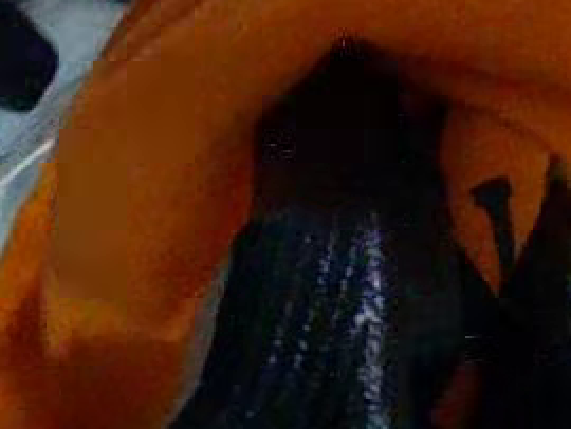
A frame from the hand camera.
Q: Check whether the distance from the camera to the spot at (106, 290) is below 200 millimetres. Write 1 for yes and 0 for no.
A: 1
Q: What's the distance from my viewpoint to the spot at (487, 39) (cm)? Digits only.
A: 6.6
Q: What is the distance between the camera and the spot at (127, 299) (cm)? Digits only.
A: 9.7
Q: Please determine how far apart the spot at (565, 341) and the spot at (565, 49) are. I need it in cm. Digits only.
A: 2.2
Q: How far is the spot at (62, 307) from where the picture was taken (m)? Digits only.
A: 0.103
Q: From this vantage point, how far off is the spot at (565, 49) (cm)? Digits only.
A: 6.5
